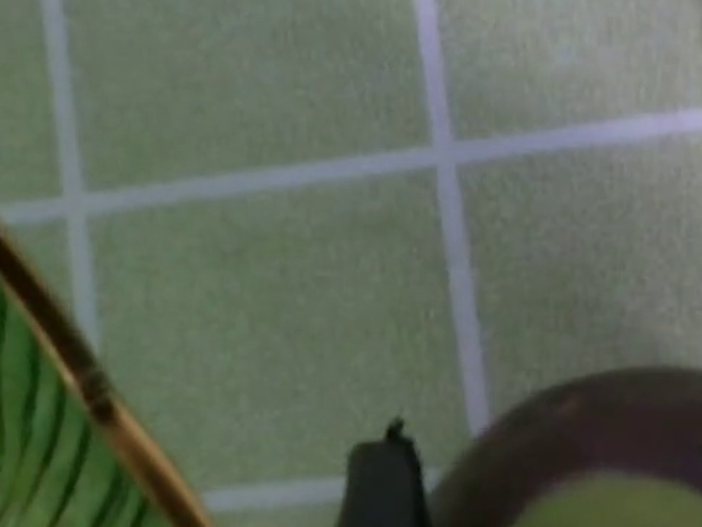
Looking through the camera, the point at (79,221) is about 177 millimetres away.
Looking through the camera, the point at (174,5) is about 176 millimetres away.
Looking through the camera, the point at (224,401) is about 175 millimetres away.
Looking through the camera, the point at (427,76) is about 172 millimetres away.
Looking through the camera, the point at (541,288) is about 170 millimetres away.
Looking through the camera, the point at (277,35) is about 175 millimetres away.
